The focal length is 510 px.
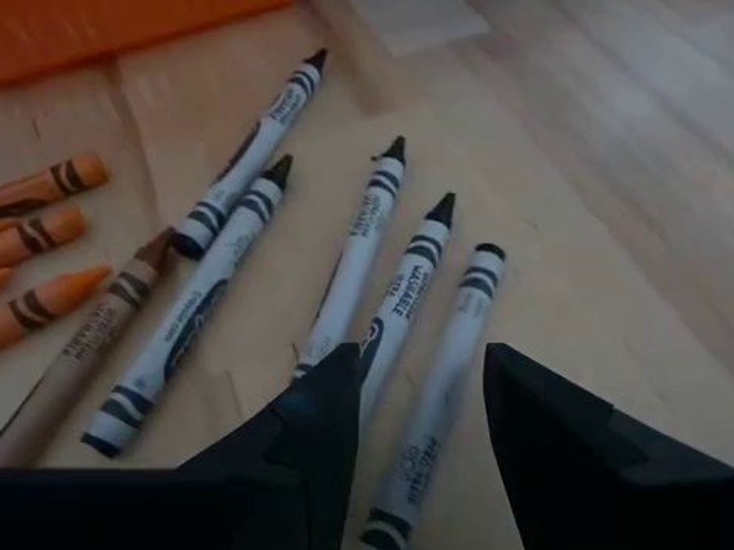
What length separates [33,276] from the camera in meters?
0.136

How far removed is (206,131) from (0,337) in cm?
8.3

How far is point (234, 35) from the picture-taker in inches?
7.54

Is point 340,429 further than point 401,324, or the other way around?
point 401,324

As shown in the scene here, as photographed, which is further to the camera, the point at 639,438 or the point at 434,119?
the point at 434,119

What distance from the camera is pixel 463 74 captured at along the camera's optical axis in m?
0.177

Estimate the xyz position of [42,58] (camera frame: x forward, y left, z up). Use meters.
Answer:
(0.173, 0.111, 0.074)

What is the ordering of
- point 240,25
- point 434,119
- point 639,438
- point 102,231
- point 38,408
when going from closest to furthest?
point 639,438
point 38,408
point 102,231
point 434,119
point 240,25

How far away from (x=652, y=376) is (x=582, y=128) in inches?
3.31

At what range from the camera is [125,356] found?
12.3cm

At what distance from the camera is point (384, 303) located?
0.126 metres

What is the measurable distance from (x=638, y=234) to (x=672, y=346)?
3.4 cm

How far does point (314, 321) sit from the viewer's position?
0.125 meters

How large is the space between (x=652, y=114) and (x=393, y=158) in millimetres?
90

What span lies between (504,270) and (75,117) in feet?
0.486

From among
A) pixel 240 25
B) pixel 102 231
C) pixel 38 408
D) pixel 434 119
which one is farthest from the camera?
pixel 240 25

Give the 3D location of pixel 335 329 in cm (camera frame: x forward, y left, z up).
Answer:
(12.0, 0.7, -1.3)

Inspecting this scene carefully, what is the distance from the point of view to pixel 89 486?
3.5 centimetres

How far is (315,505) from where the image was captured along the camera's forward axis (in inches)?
2.53

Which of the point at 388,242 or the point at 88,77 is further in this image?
the point at 88,77

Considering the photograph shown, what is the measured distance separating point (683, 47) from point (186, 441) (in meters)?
0.211

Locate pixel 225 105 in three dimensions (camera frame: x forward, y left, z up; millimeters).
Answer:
(171, 48, 57)

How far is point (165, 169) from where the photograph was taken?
0.156 metres
